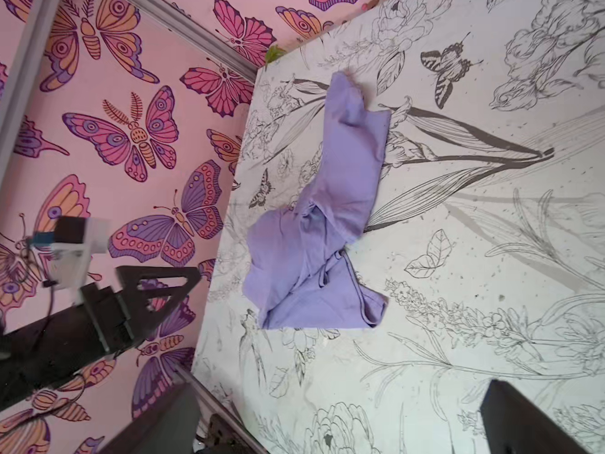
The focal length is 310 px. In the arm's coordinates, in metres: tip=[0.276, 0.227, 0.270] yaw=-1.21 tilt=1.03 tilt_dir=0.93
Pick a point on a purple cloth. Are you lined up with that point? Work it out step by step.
Purple cloth: pixel (301, 285)
Going straight down, the gripper lands at: (533, 367)
Error right in the image ~ -0.284 m
Error up in the image ~ 0.097 m
Image right, in the arm's axes = (cos(yaw), sin(yaw)) = (cos(-1.21), sin(-1.21)) = (0.353, -0.936)
Image up, in the arm's axes = (-sin(yaw), cos(yaw)) = (0.936, 0.353)
Move = error right * image right + error up * image up = -0.284 * (0.353, -0.936) + 0.097 * (0.936, 0.353) = (-0.009, 0.300) m
Goal = tip + move = (0.276, 0.227) + (-0.009, 0.300) = (0.267, 0.527) m
Distance to move = sqrt((-0.009)**2 + 0.300**2) = 0.300 m
Lined up (within 0.02 m)? 0.300 >= 0.02, so no
